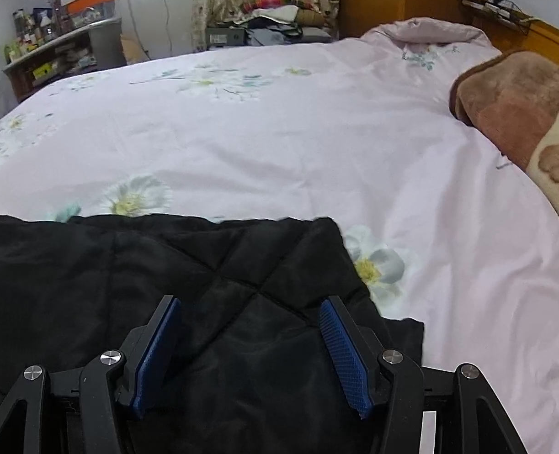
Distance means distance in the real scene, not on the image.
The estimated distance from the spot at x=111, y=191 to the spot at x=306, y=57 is 70 cm.
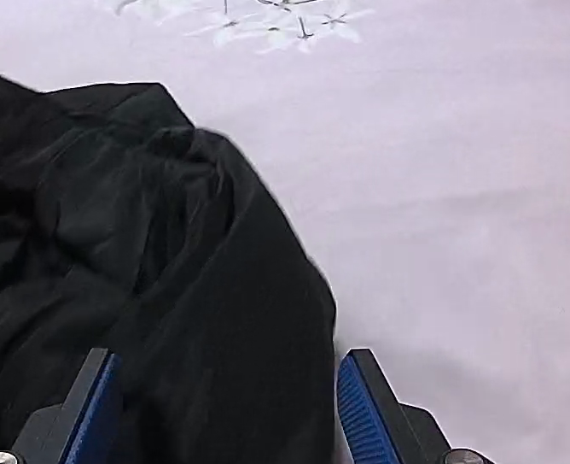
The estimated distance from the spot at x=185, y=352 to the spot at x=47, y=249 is 12 cm.
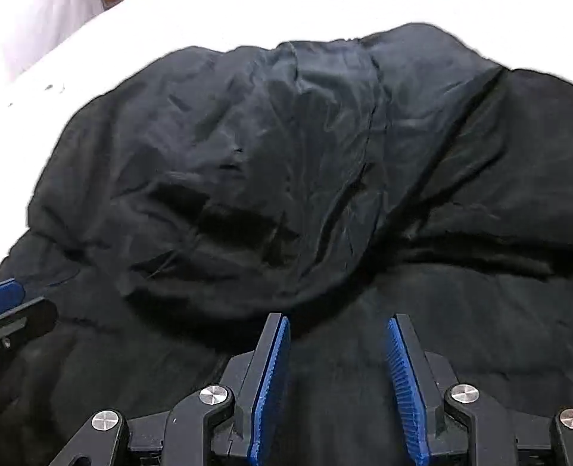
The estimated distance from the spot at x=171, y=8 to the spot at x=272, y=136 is 73 cm.
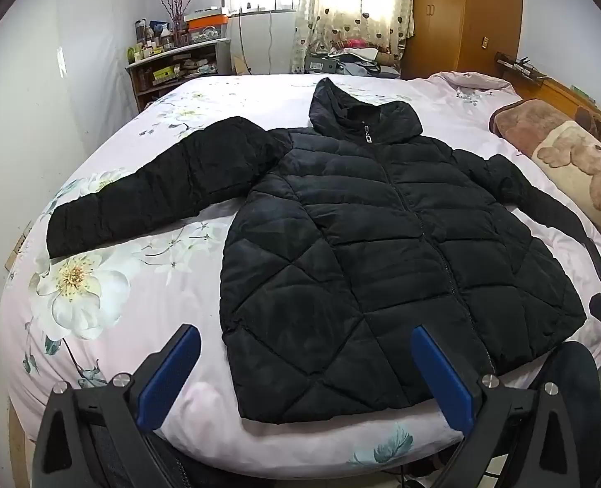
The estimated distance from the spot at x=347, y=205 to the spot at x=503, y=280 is 24 cm.
